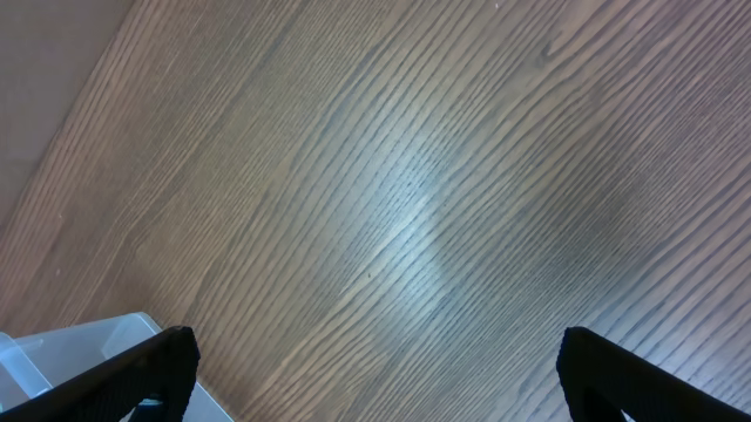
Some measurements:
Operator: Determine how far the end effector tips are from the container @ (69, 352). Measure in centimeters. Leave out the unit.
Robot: 35.0
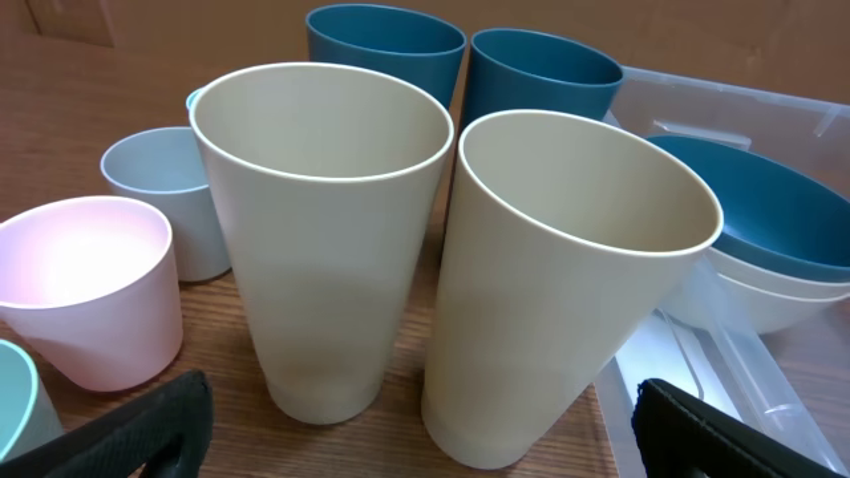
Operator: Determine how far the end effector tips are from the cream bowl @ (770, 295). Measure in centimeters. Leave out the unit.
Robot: 27.0
